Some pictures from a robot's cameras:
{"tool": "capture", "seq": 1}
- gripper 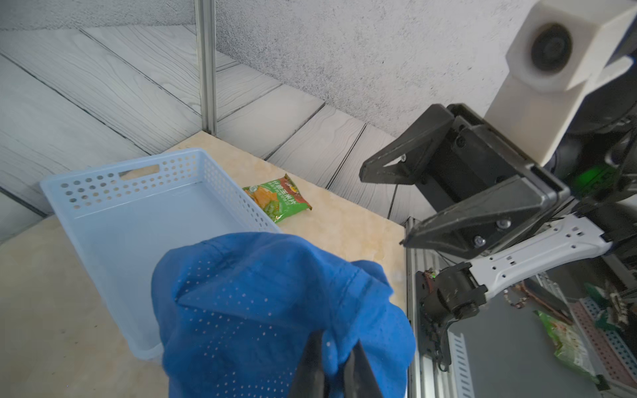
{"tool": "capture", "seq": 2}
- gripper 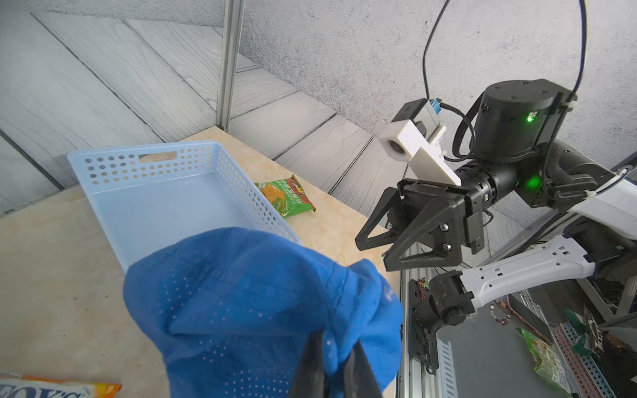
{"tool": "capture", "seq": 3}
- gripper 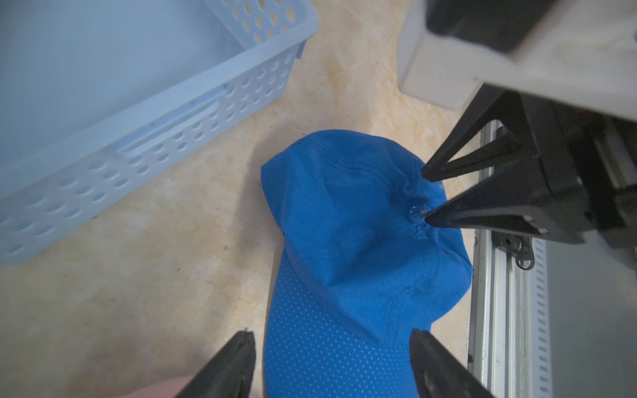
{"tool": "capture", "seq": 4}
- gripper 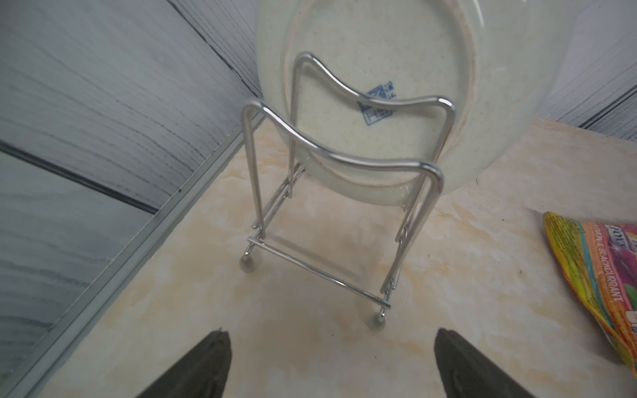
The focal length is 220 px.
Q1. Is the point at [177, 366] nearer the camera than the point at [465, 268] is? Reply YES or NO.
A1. YES

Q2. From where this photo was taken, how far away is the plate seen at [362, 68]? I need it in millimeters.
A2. 112 millimetres

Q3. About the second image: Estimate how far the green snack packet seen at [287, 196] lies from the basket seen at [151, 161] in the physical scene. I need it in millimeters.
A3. 286 millimetres

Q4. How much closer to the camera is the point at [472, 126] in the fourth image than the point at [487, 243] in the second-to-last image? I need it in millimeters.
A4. 193 millimetres

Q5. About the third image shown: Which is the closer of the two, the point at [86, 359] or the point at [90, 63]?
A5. The point at [86, 359]

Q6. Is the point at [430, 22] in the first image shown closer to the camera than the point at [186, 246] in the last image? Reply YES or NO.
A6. NO

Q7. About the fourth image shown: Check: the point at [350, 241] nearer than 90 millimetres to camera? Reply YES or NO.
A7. NO

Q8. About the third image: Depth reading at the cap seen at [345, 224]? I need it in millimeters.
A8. 158 millimetres

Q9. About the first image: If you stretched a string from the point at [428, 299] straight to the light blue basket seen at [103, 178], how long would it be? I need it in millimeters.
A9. 672 millimetres

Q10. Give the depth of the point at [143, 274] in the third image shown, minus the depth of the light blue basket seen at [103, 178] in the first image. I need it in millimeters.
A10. -233 millimetres

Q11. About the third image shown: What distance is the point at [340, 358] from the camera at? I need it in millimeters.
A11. 173 millimetres

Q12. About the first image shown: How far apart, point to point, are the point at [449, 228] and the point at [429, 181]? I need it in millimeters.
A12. 77 millimetres

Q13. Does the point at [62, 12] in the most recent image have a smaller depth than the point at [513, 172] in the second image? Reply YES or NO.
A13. YES

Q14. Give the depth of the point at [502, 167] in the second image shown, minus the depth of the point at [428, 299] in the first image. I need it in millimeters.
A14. -260 millimetres

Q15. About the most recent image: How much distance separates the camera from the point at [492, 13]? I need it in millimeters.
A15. 85 millimetres

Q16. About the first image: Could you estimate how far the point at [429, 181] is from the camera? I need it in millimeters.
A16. 193 millimetres

